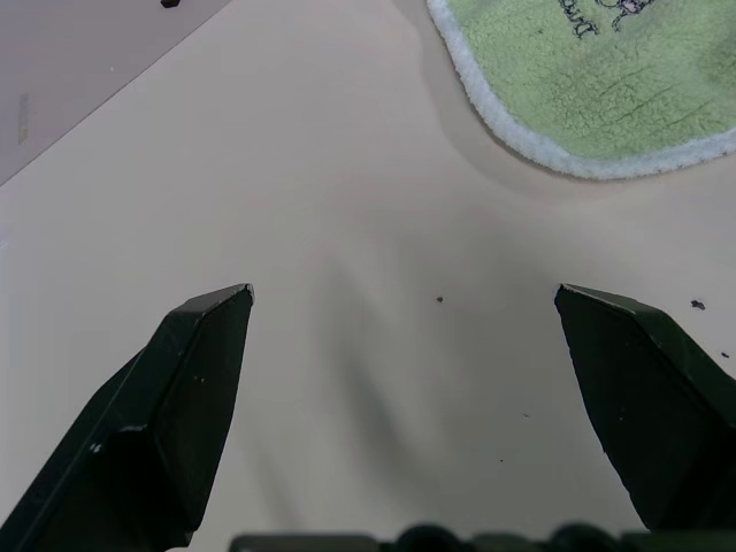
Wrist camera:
1. How far is the spot at pixel (682, 420) from me, looking through this camera?
(A) 94 millimetres
(B) 44 millimetres
(C) 64 millimetres
(C)
2. Is distance camera to the spot at pixel (583, 228) smaller than 110 millimetres?
(A) No
(B) Yes
(A)
3. how far between the spot at pixel (426, 330) and the spot at pixel (388, 45)
(A) 162 millimetres
(B) 256 millimetres
(C) 103 millimetres
(D) 404 millimetres
(A)
4. Is the spot at pixel (426, 330) set back farther from the camera than the spot at pixel (615, 304)?
(A) No
(B) Yes
(B)
5. What's the depth of the spot at pixel (388, 45) in this frame?
(A) 246 millimetres
(B) 31 millimetres
(C) 124 millimetres
(D) 62 millimetres
(A)
